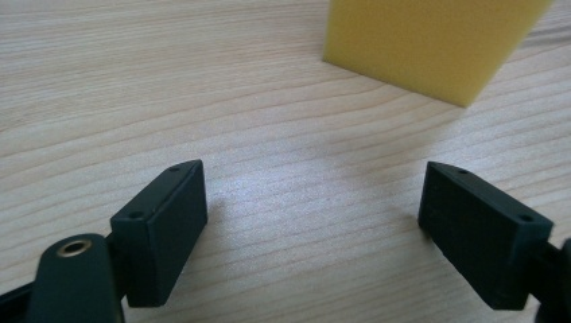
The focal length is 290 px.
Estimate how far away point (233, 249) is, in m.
0.100
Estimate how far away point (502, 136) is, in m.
0.121
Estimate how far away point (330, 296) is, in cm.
9.3
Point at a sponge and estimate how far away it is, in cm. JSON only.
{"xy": [432, 46], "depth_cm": 11.1}
